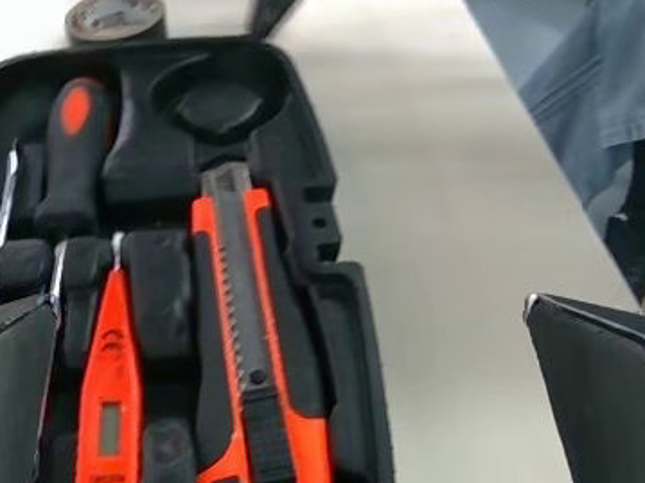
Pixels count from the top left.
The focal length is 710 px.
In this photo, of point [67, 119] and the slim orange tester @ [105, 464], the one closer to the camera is the slim orange tester @ [105, 464].
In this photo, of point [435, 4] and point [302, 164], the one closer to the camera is point [302, 164].
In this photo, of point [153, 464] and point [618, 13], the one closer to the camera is point [153, 464].
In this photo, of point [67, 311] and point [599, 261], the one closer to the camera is point [67, 311].
